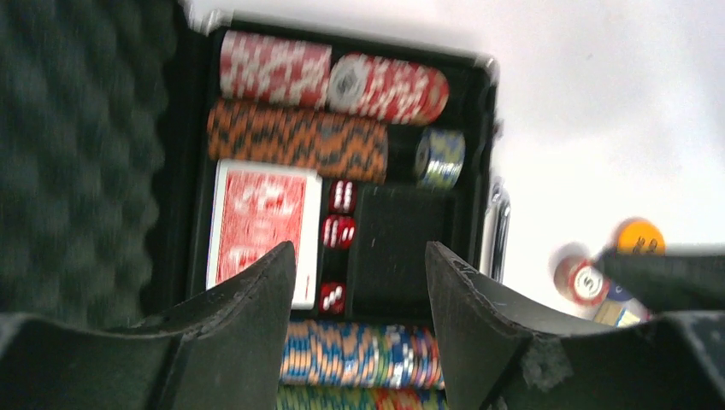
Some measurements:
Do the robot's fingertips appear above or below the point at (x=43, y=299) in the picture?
above
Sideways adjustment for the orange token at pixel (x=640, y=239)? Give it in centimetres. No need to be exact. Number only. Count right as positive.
24
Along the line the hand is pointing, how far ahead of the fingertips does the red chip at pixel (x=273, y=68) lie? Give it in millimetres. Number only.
133
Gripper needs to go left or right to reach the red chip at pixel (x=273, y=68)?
left
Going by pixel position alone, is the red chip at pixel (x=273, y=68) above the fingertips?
yes
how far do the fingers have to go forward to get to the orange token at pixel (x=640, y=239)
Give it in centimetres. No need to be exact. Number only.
10
